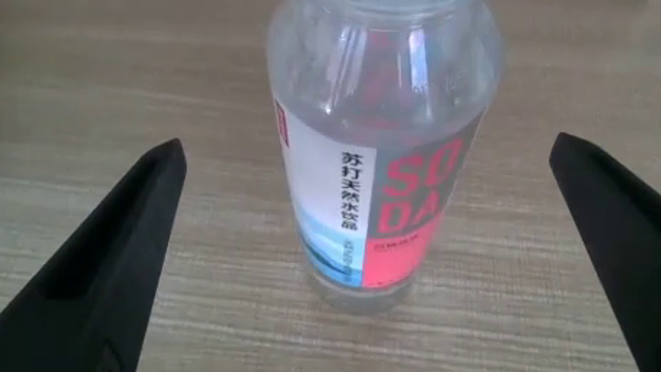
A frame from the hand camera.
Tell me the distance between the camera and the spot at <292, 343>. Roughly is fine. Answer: 0.22 meters
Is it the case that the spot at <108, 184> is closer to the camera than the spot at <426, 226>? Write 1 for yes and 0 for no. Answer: 0
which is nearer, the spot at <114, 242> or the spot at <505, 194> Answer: The spot at <114, 242>
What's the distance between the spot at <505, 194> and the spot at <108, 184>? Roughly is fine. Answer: 0.23 meters
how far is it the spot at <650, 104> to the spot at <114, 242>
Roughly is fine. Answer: 0.33 meters
